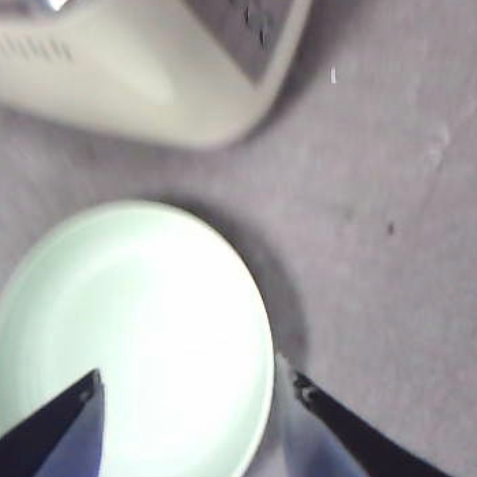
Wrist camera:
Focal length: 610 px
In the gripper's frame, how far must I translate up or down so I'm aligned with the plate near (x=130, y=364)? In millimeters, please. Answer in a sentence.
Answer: The TCP, moving up or down in the gripper's own frame to center on the plate near (x=130, y=364), needs to go 129 mm down.
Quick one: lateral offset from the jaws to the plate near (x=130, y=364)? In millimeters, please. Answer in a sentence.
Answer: The sideways correction needed to align the end effector with the plate near (x=130, y=364) is 41 mm left.
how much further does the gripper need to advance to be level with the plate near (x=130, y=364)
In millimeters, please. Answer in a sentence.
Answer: Along where the gripper points, the separation between its tips and the plate near (x=130, y=364) is 229 mm.
